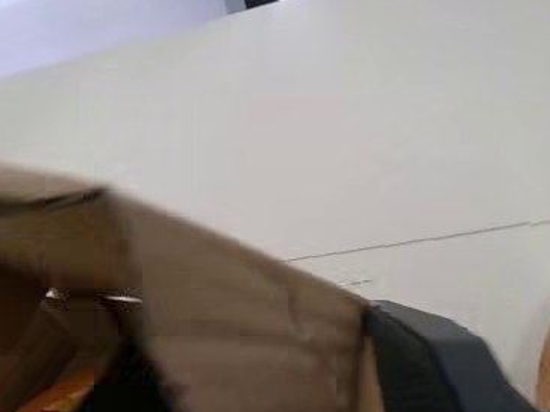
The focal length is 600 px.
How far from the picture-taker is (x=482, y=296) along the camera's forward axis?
264 mm

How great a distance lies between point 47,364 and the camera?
0.889ft

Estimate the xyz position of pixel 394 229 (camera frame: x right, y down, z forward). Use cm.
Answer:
(6.3, 1.3, 31.7)

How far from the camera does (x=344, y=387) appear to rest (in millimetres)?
91

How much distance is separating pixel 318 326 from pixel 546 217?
0.241m

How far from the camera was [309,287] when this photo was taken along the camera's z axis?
8.9 cm

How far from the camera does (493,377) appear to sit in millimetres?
68

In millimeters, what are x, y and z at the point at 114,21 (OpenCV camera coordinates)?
(-223, -253, 835)

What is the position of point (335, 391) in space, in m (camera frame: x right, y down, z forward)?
(0.009, 0.028, 0.089)

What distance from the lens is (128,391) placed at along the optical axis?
69 mm

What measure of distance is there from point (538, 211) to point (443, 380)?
25.7cm

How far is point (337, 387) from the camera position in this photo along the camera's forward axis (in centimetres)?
9.0

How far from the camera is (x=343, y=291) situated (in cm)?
9.4

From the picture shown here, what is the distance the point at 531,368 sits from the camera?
23.1 cm
